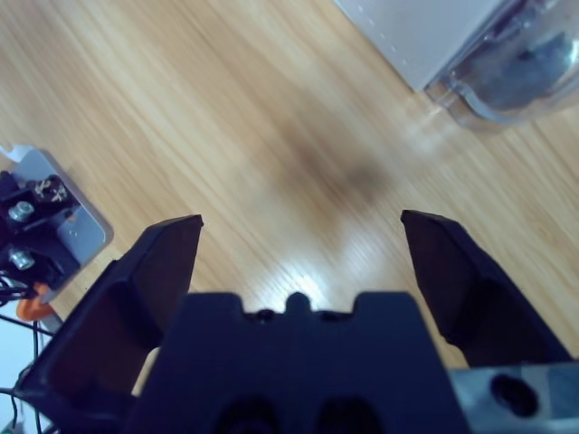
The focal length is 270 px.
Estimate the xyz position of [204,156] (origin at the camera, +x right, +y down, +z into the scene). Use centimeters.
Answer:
(-7.8, -6.2, 22.7)

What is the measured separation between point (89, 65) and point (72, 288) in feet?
0.67

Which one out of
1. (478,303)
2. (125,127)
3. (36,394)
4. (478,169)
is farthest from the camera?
(125,127)

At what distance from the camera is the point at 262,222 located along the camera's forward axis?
0.23 meters

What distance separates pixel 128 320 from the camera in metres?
0.08

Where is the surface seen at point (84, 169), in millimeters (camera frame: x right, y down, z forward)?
(-191, -54, 239)

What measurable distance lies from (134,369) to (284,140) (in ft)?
0.61

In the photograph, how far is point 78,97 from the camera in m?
0.23

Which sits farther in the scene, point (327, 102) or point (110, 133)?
point (110, 133)

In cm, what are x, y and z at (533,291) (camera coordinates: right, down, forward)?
(19.0, 5.0, 21.3)

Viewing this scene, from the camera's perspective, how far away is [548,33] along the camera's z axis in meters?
0.10

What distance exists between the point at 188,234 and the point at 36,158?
9.33 inches

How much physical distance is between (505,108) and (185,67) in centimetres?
23.3

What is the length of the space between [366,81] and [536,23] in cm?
11.8

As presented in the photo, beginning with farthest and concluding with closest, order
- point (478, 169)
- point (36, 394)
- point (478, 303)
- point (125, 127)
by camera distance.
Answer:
point (125, 127)
point (478, 169)
point (478, 303)
point (36, 394)

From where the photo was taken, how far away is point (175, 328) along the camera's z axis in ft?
0.17

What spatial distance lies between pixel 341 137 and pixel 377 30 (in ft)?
0.24

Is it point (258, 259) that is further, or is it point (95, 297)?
point (258, 259)

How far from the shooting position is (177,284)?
0.321 ft

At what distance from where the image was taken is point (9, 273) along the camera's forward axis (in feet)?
0.70

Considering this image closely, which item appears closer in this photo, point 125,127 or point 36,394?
point 36,394

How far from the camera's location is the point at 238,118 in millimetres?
220

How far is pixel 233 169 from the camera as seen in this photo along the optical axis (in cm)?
22.6
